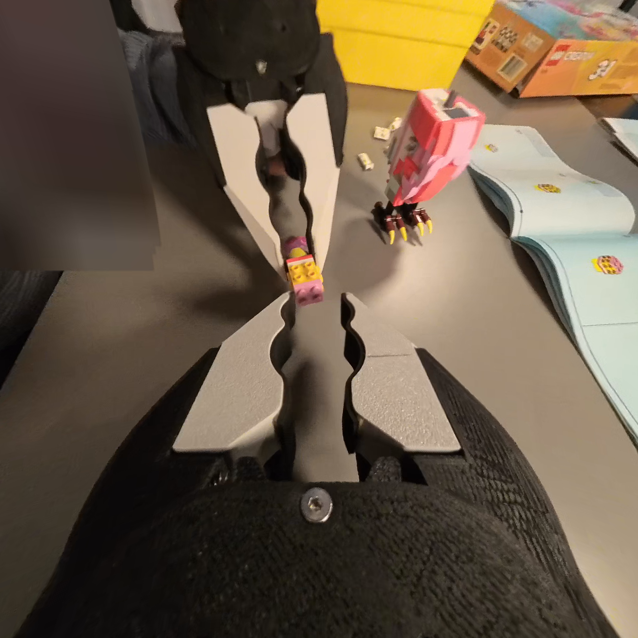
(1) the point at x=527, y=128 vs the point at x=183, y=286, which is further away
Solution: the point at x=527, y=128
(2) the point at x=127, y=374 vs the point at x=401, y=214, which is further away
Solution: the point at x=401, y=214
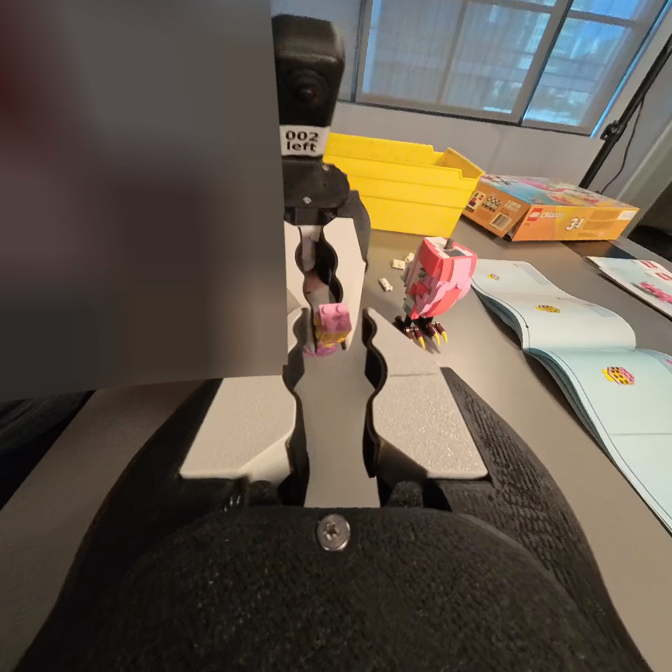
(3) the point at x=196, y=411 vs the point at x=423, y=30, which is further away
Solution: the point at x=423, y=30
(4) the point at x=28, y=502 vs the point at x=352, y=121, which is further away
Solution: the point at x=352, y=121
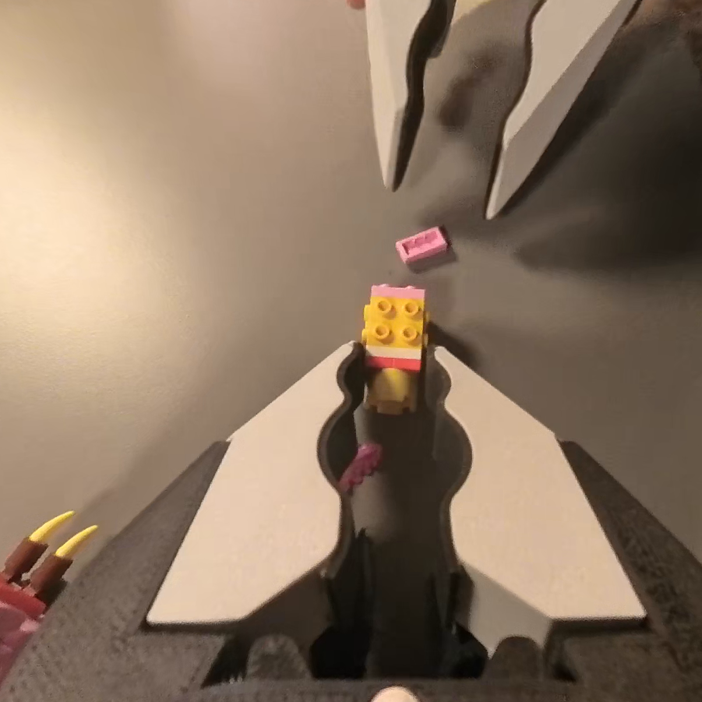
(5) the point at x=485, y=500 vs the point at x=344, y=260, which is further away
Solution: the point at x=344, y=260
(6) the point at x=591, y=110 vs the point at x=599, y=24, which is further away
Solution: the point at x=591, y=110
